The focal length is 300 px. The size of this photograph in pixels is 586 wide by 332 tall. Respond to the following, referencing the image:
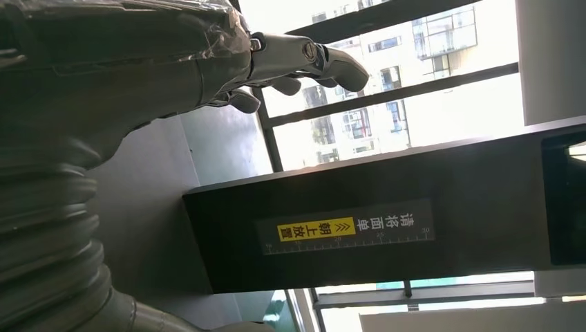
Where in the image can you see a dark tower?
[360, 229]

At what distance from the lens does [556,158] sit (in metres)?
0.256

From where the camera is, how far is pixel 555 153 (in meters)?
0.256

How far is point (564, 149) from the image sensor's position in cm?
25.4

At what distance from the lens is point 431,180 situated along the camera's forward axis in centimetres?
28.8
